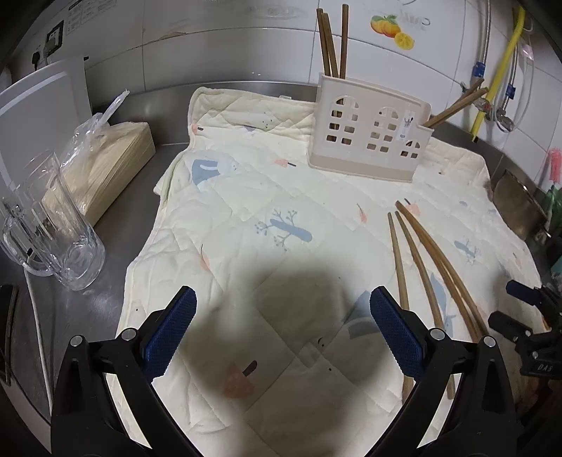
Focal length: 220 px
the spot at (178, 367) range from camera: 5in
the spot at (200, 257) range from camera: 8in
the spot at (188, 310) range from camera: 4in
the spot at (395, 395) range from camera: 4in
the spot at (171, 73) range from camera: 12in
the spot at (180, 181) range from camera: 10in
